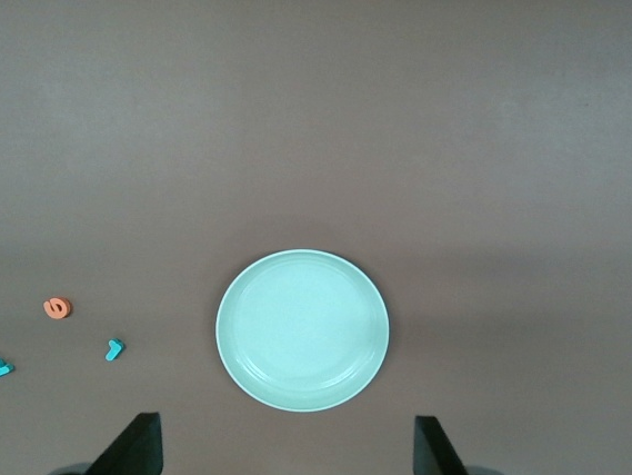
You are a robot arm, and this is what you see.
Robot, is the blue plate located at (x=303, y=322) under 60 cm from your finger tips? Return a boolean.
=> true
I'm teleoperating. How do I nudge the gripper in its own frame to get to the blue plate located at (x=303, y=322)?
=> left 0.6 cm / down 4.4 cm / forward 34.6 cm
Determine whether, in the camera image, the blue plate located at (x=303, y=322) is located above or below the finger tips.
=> above
